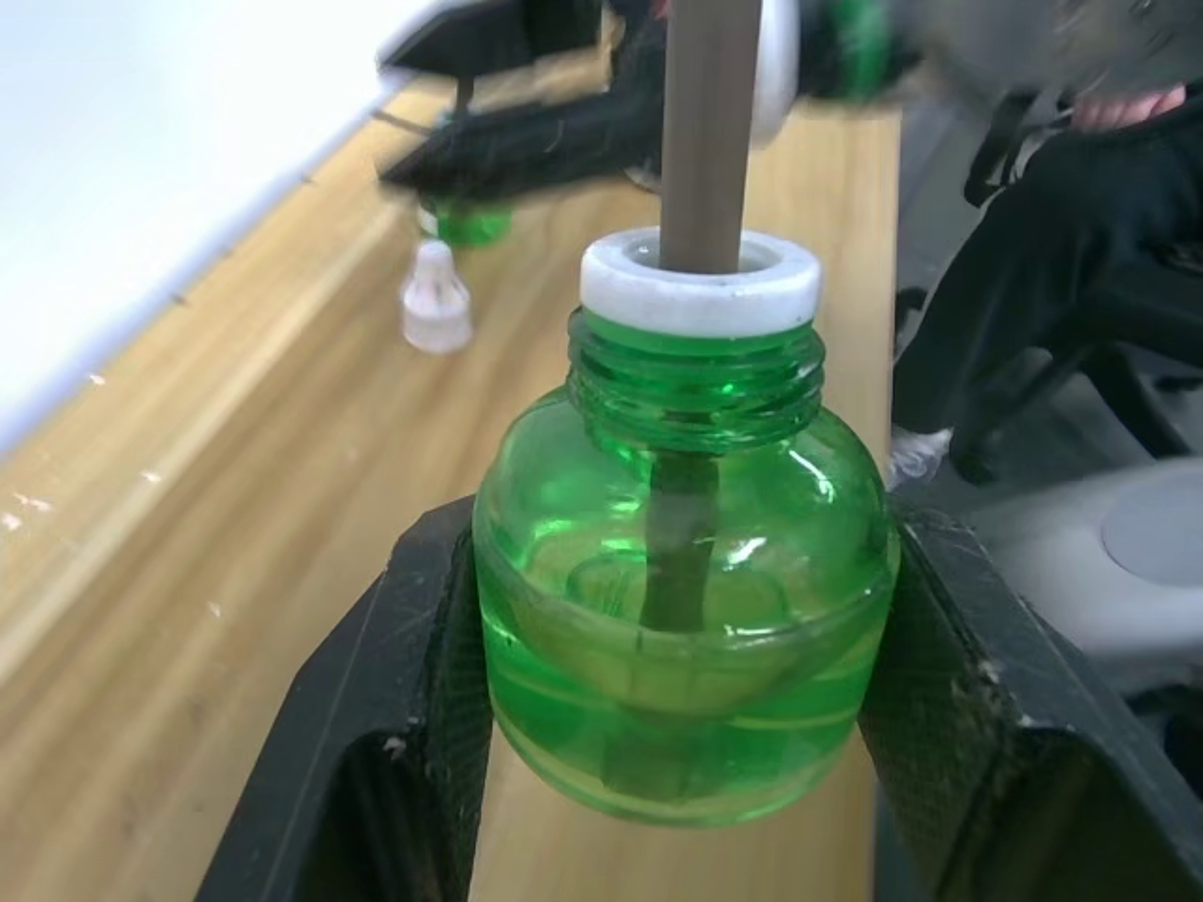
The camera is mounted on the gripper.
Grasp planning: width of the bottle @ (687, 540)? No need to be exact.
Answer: 4 cm wide.
